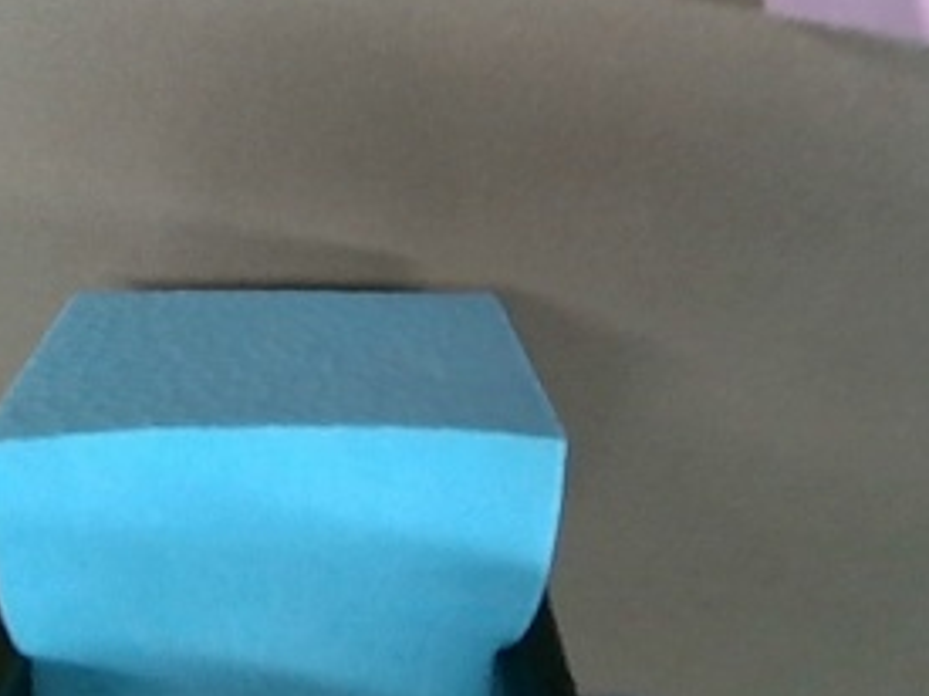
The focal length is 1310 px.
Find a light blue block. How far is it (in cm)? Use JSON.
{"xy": [268, 508], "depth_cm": 12.8}
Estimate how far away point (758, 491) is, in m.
0.208
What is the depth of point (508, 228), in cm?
20.0
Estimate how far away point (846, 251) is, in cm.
20.0
